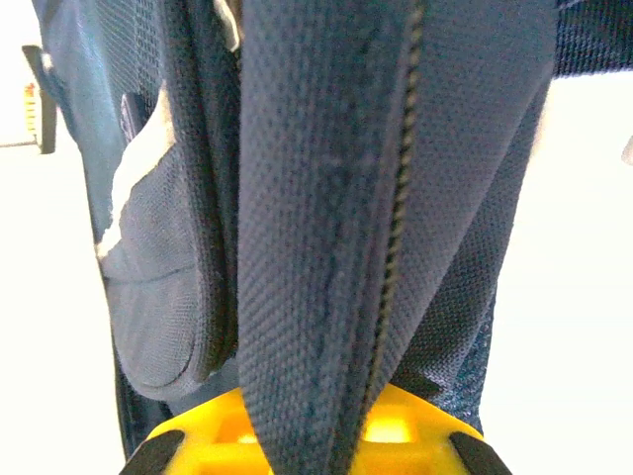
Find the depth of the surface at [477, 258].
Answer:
Measured from the camera, the surface at [477, 258] is 9.6 centimeters away.
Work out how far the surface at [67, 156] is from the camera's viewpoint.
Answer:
The range from the camera to the surface at [67, 156] is 54.1 centimeters.
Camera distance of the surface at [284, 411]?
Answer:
The camera is separated from the surface at [284, 411] by 6.2 centimeters.
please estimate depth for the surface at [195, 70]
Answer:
The camera depth at the surface at [195, 70] is 7.4 centimeters.
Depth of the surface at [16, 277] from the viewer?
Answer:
In this image, the depth of the surface at [16, 277] is roughly 57.6 centimeters.
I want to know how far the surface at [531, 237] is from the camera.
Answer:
The distance between the lens and the surface at [531, 237] is 13.3 centimeters.
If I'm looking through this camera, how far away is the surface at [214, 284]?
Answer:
The depth of the surface at [214, 284] is 8.4 centimeters.
